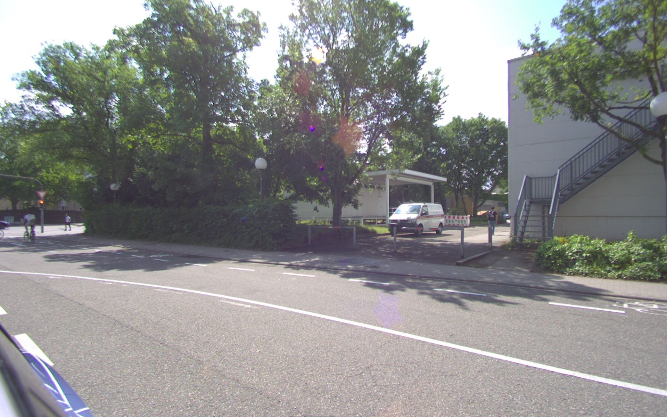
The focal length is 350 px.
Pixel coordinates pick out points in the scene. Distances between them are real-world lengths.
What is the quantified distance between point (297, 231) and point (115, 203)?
57.2 ft

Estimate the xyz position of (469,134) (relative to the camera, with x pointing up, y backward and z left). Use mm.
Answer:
(8816, -43083, -17567)

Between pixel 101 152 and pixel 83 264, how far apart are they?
64.7 ft

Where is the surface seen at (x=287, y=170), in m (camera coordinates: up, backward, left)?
(1.70, -16.63, 1.97)

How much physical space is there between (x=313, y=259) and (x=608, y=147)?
11793mm

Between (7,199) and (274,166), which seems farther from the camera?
(7,199)

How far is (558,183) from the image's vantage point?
14103 millimetres

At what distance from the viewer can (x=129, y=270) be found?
31.9 ft

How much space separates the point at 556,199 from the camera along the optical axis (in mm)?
14123

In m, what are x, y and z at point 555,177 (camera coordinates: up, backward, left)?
(1.19, -14.16, -9.29)

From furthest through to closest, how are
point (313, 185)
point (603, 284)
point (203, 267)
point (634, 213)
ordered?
1. point (313, 185)
2. point (634, 213)
3. point (203, 267)
4. point (603, 284)

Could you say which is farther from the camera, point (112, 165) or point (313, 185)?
point (112, 165)

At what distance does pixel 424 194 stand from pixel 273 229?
33.9 metres

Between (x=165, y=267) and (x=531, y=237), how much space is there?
1216 centimetres

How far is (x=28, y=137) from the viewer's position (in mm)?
26926

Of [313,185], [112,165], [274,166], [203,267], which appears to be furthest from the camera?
[112,165]

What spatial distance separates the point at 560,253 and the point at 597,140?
745 cm

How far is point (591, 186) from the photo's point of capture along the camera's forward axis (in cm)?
1342

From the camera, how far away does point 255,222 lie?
1449 cm

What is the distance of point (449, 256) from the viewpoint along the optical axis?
38.1 feet

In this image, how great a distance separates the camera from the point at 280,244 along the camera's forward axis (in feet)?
47.4

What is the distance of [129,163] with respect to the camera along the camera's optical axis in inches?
1118

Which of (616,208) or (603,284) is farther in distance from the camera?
(616,208)
